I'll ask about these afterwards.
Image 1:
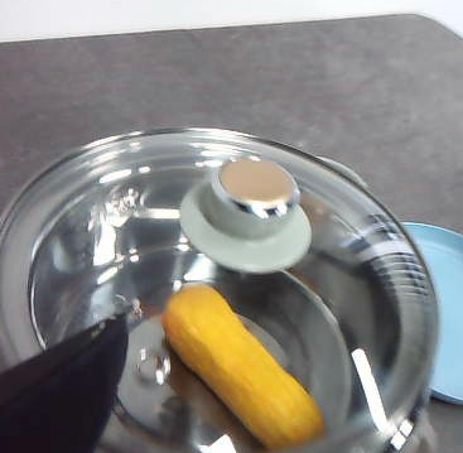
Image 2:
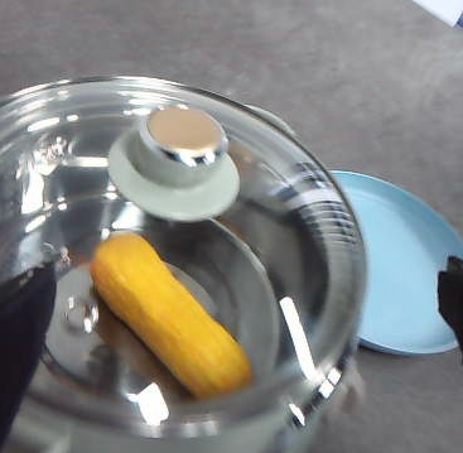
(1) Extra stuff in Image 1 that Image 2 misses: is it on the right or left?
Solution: left
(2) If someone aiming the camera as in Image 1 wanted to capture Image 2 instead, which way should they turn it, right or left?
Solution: right
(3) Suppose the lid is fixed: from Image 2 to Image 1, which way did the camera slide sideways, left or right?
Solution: left
